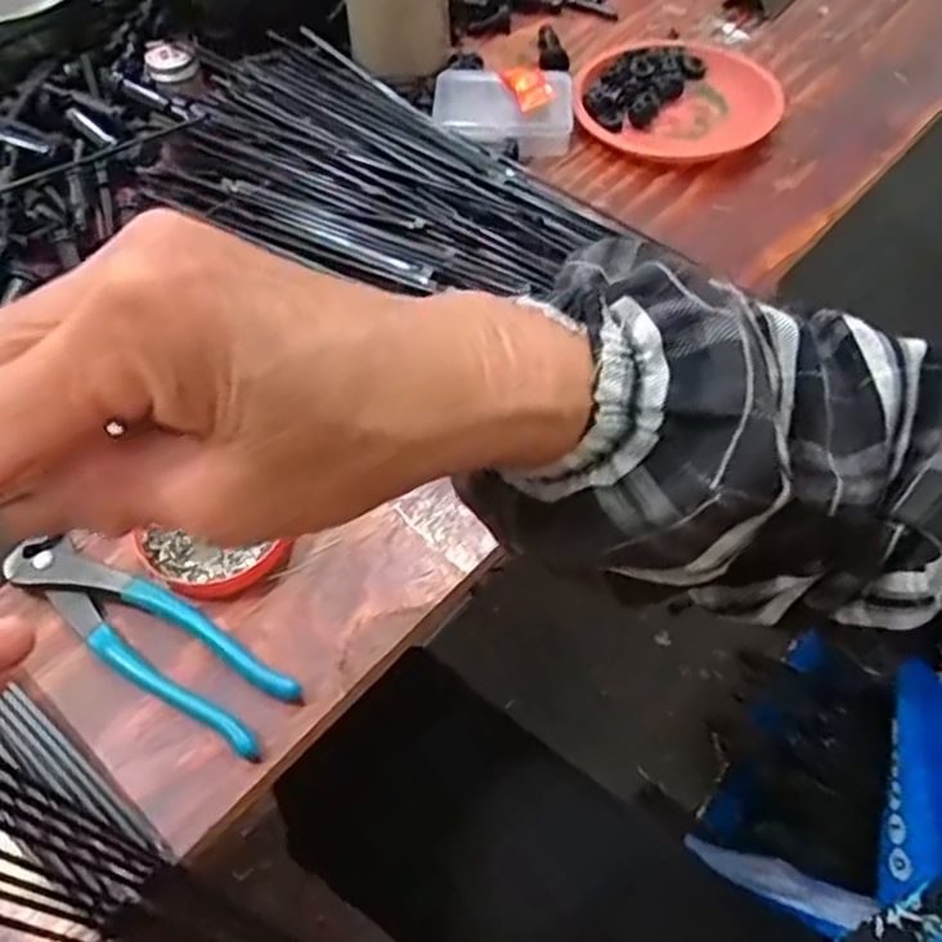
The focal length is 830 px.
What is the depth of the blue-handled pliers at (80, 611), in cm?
39.9
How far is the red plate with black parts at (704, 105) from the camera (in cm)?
64.5
